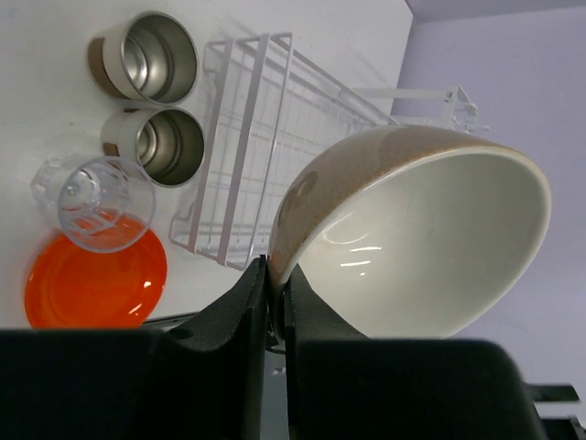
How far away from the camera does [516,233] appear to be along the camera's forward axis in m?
0.15

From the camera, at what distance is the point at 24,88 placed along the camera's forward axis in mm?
311

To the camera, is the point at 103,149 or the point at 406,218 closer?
the point at 406,218

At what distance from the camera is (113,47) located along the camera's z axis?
0.30 metres

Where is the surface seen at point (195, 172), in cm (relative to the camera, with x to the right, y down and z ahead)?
(-10.0, -5.2, 37.4)

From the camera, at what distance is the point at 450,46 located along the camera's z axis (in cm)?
87.7

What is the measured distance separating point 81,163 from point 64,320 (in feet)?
0.54

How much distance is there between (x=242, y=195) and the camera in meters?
0.55

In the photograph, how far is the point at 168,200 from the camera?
45.2 cm

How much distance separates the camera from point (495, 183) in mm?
145

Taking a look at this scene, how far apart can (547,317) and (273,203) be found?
2.011ft

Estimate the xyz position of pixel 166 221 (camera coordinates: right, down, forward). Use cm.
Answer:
(-16.0, -0.1, 45.6)

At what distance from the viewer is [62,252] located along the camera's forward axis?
354 millimetres

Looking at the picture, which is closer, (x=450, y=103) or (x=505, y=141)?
(x=450, y=103)

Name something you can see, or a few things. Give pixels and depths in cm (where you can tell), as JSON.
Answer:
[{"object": "clear glass", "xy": [94, 203]}, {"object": "beige bowl", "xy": [421, 248], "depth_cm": 18.6}]

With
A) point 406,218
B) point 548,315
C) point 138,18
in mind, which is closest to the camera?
point 406,218

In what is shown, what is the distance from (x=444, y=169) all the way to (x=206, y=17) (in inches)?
15.65

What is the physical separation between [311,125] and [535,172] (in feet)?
1.82
